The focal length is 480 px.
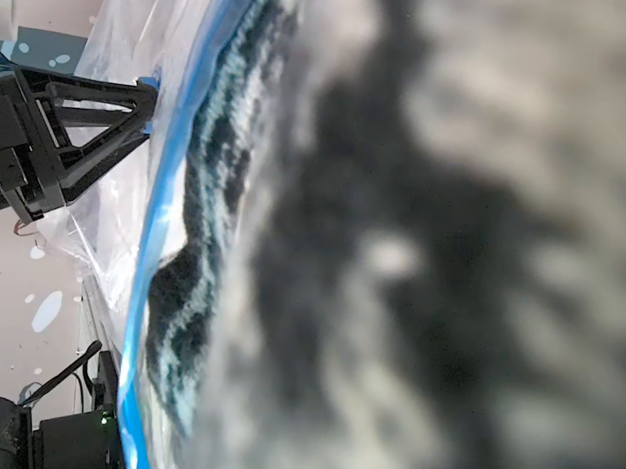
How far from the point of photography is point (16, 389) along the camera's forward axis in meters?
0.71

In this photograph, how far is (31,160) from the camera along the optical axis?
23.5 centimetres

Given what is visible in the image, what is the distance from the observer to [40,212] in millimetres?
258

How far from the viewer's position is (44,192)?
0.796 ft

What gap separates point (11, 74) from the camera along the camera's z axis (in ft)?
0.76

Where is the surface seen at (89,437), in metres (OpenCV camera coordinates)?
(-0.192, 0.162, 0.415)

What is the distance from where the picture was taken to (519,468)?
6.1 cm

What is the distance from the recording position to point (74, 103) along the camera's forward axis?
27.8 centimetres

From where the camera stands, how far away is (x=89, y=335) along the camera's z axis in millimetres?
628

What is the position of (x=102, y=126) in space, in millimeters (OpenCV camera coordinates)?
(-126, -61, 285)

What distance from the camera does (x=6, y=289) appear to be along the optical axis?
0.65m

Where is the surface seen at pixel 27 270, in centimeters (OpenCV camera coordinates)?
(-38.8, 4.5, 65.4)
